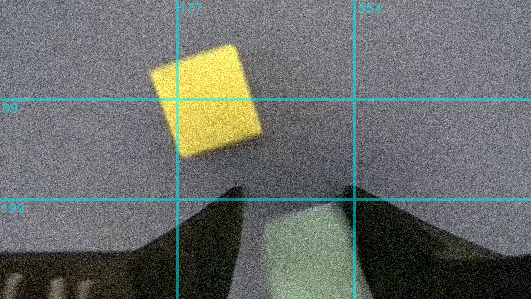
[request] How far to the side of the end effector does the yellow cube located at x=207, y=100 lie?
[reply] Left: 1.2 inches.
